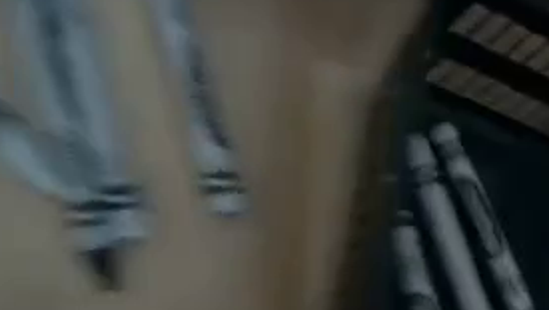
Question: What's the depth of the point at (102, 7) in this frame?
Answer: That's 0.187m.

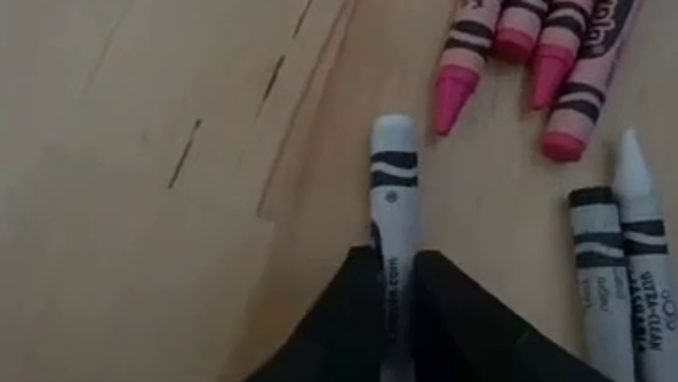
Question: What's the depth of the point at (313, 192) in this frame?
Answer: That's 0.111m.

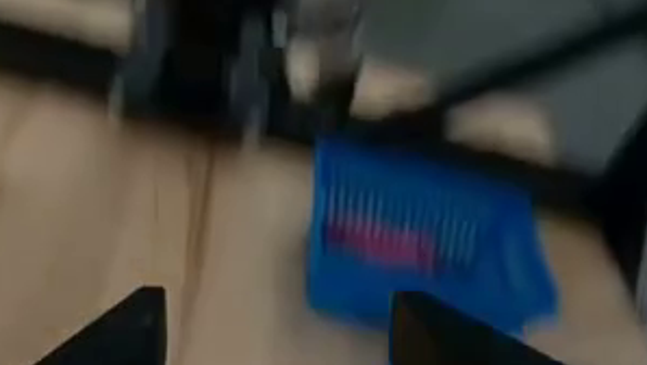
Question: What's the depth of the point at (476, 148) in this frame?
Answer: That's 0.637m.

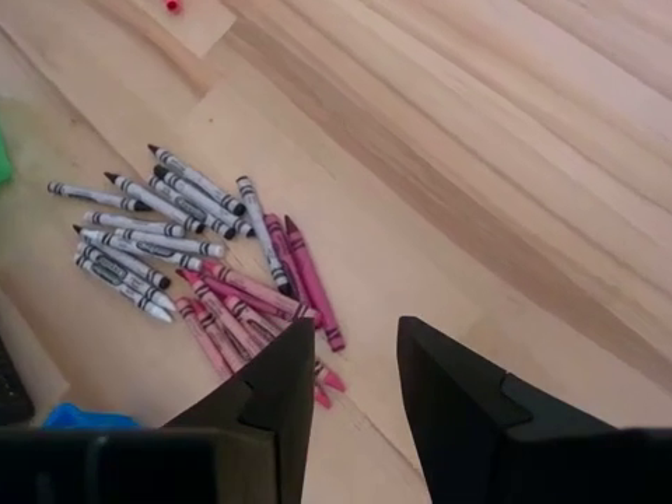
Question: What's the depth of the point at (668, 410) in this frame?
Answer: That's 0.243m.

